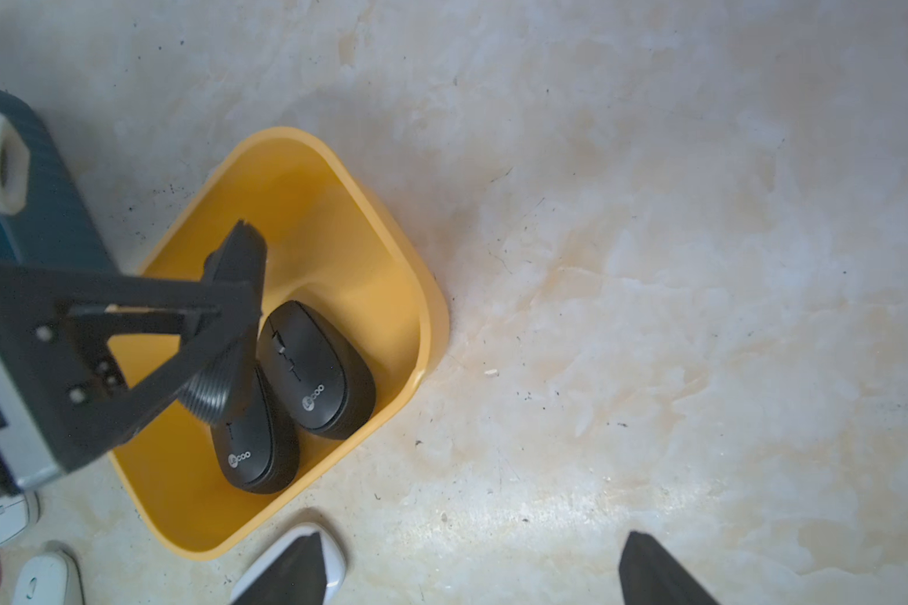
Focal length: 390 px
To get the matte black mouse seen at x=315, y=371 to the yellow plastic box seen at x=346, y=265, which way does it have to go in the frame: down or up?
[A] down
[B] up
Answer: [B]
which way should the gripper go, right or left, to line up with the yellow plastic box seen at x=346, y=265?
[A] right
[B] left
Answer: [B]
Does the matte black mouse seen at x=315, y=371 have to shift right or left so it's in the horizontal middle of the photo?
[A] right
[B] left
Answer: [A]
